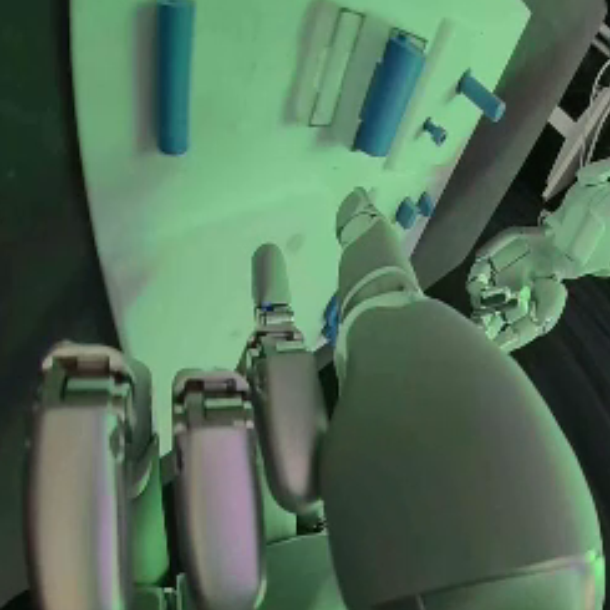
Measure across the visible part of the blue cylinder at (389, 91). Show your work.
True span ≈ 6.0 cm
Endpoints: (365, 153), (410, 40)
Span in pixels = √((410 − 365)² + (153 − 40)²) = 122 px
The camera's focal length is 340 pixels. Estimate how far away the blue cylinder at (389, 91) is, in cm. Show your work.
Distance = focal length × true span / span in pixels = 340 × 6.0 / 122 = 16.7 cm
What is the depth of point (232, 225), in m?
0.193
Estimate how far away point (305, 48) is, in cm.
14.6
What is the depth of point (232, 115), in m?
0.145
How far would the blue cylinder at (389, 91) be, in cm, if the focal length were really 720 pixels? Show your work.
Distance = focal length × true span / span in pixels = 720 × 6.0 / 122 = 35.4 cm
